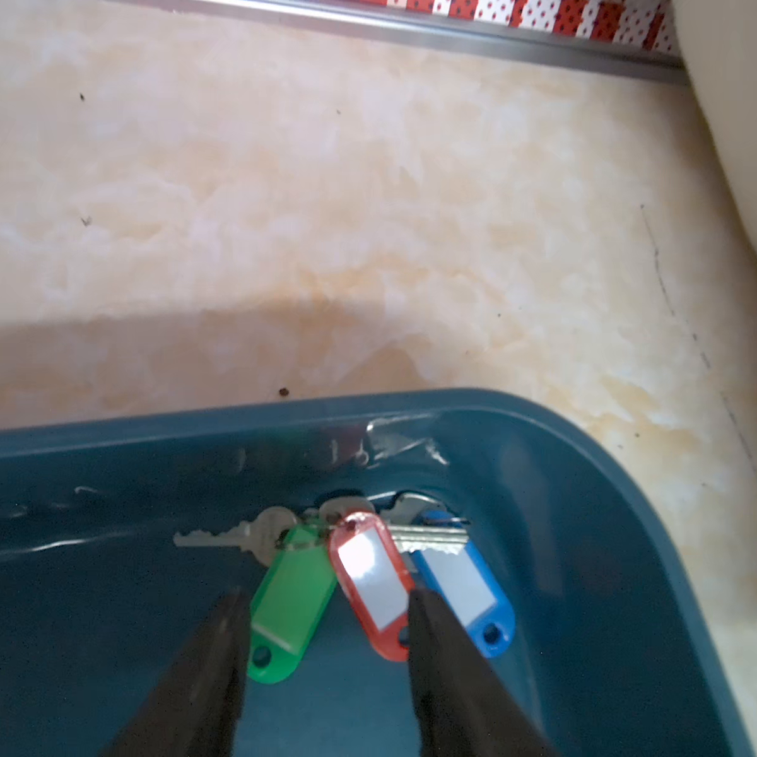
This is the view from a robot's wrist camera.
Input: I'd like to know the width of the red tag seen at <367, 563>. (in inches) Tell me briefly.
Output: Maybe 0.8 inches.
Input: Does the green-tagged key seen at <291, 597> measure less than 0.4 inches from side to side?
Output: no
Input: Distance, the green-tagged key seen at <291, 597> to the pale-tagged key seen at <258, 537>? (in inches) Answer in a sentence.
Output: My estimate is 0.8 inches.
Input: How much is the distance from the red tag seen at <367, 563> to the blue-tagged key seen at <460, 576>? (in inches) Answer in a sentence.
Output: They're about 1.4 inches apart.
